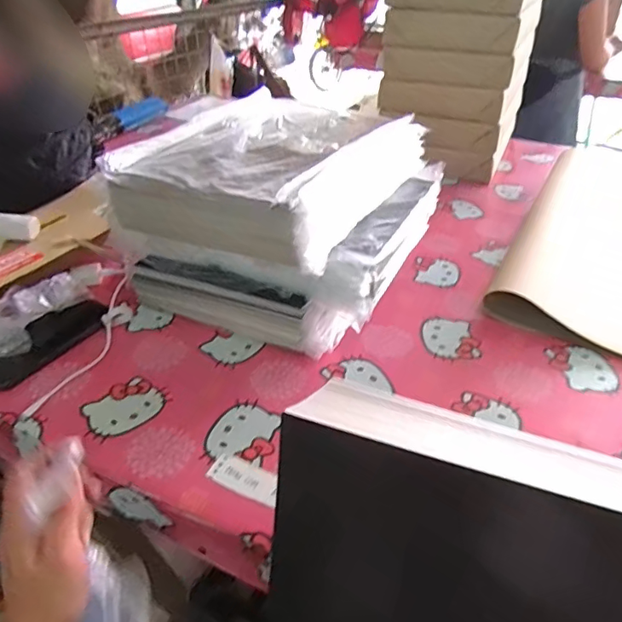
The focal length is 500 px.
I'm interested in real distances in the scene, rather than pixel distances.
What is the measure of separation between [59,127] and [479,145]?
29.54 inches

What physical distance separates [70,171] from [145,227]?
31.9 centimetres

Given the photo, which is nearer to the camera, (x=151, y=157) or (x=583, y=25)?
(x=151, y=157)

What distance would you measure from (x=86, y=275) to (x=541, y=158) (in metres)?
1.043

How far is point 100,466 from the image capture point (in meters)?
0.514

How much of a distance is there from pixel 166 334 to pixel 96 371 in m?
0.095

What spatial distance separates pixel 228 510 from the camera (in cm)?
47.5

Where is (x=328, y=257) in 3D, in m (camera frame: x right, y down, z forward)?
(0.021, -0.061, 0.575)

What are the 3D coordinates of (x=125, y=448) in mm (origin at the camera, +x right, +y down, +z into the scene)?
(-190, 142, 532)

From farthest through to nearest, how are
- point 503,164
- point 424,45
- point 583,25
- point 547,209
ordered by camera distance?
point 583,25 > point 503,164 > point 424,45 > point 547,209

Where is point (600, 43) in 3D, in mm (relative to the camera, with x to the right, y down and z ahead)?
(974, -900, 1619)

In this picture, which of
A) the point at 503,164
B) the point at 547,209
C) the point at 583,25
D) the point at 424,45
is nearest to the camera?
the point at 547,209

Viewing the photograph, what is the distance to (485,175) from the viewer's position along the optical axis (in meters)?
1.016

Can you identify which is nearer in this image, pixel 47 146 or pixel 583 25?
pixel 47 146

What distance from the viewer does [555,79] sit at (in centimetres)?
169.5

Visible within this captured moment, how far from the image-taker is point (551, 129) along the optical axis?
1777 millimetres

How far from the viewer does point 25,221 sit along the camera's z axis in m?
0.742

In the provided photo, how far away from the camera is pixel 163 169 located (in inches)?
23.72

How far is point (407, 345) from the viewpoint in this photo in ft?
2.110

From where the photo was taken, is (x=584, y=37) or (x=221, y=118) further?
(x=584, y=37)

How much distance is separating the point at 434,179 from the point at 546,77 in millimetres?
1307

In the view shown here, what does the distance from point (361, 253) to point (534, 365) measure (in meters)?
0.257

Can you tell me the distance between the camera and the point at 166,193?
1.888 feet
